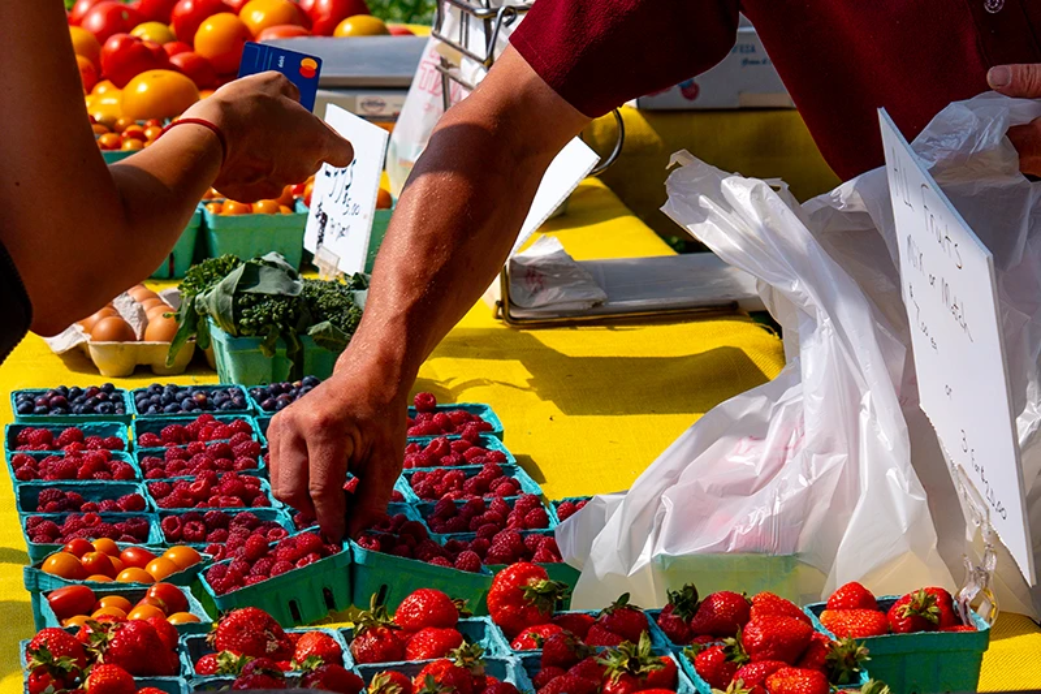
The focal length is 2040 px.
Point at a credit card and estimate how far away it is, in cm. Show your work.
Position in the image: (284, 65)
Endpoints: (243, 50), (316, 82)
Size in pixels = sqrt((316 - 243)^2 + (82 - 50)^2) = 80 px
Physical size: about 7.3 cm
Distance = focal length * physical size / size in pixels = 2040 * 7.3 / 80 = 186.2 cm
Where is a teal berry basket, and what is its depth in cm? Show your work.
Position in the image: (59, 582)
Endpoints: (22, 581), (208, 565)
Size in pixels = sqrt((208 - 22)^2 + (581 - 565)^2) = 187 px
Physical size: about 13.2 cm
Distance = focal length * physical size / size in pixels = 2040 * 13.2 / 187 = 144.0 cm
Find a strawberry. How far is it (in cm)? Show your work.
Position in the image: (251, 634)
Endpoints: (217, 625), (292, 645)
Size in pixels = sqrt((292 - 217)^2 + (645 - 625)^2) = 78 px
Physical size: about 5.0 cm
Distance = focal length * physical size / size in pixels = 2040 * 5.0 / 78 = 130.8 cm
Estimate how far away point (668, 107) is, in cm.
267.5
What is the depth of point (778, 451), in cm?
149.9
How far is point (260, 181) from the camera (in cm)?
128.0
